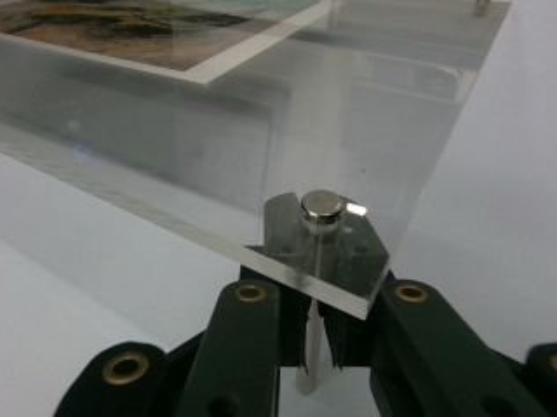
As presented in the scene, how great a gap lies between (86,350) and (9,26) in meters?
0.156

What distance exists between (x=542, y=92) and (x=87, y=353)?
0.221 m

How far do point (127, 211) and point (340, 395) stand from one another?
11.1 centimetres

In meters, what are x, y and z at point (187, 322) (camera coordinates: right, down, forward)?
(-0.032, 0.040, 0.131)

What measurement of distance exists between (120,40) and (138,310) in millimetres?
112

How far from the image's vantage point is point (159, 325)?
0.132 meters

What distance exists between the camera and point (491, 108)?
0.572 feet

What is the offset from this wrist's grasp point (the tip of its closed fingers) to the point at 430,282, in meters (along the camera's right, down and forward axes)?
(0.044, 0.019, 0.016)

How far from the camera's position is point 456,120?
17.2 cm

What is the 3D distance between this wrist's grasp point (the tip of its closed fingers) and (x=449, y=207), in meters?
0.067

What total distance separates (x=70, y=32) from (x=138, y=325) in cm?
13.4

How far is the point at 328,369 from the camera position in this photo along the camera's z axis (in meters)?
0.104

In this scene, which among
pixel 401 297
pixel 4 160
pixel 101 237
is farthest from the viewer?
pixel 4 160

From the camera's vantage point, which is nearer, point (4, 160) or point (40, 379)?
point (40, 379)

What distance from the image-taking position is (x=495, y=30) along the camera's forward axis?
21.1 centimetres

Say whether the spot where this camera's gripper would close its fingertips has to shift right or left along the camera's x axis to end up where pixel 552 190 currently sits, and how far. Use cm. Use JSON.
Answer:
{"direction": "right", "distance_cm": 9.7}

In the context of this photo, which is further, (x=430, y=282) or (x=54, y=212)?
(x=54, y=212)

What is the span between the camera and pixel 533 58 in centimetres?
19.2

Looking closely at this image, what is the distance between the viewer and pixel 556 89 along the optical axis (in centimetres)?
17.7

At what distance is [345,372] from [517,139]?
12.4 cm

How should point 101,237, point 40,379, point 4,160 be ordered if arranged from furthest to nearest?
point 4,160 → point 101,237 → point 40,379

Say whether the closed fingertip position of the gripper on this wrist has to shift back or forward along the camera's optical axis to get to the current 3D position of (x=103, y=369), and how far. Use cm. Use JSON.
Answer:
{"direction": "back", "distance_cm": 5.9}

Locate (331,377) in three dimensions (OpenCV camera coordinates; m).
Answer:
(0.015, 0.049, 0.109)

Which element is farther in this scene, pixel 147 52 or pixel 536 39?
pixel 536 39

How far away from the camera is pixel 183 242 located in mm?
151

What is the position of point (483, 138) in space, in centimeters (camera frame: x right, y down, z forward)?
(8.9, -3.1, 16.5)

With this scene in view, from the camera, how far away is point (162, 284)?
0.141 metres
